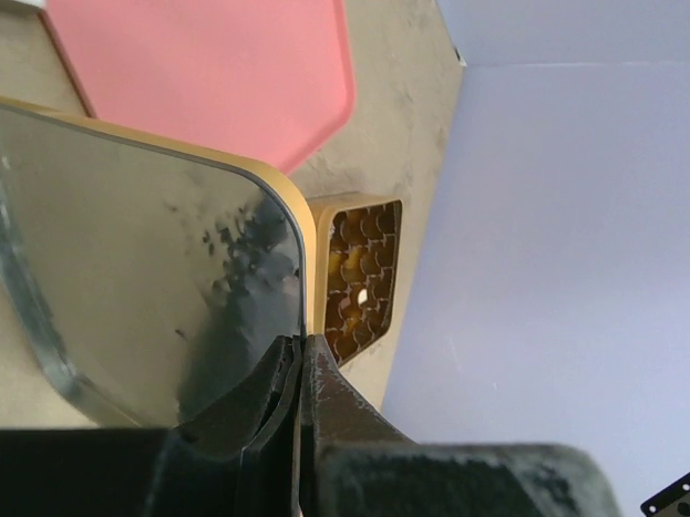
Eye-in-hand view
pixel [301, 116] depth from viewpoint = 47.2 centimetres
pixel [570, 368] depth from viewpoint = 75.1 centimetres
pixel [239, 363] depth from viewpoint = 16.5 centimetres
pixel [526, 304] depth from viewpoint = 79.7 centimetres
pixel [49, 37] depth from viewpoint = 25.4 centimetres
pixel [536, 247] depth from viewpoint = 81.1 centimetres
